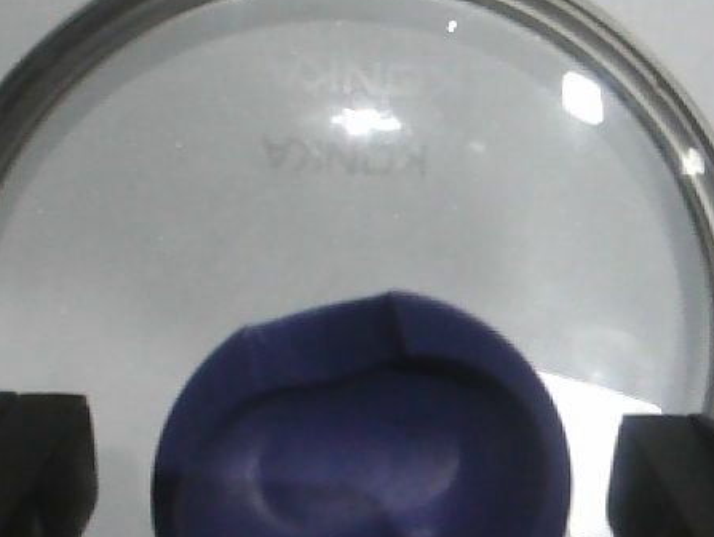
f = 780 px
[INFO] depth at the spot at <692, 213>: 169 millimetres
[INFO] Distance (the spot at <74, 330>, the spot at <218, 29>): 69 millimetres
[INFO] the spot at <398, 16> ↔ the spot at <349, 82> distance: 16 millimetres
